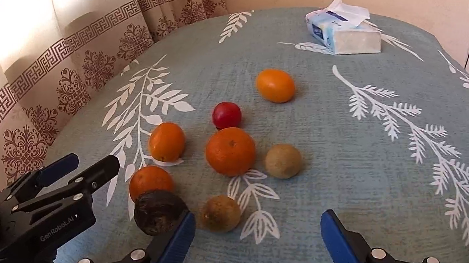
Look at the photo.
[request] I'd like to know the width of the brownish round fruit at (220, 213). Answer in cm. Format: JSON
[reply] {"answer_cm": 2.6}
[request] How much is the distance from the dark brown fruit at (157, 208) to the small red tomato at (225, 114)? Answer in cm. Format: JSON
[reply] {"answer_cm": 10.7}
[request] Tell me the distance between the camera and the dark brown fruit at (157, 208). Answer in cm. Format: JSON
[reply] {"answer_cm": 12.8}
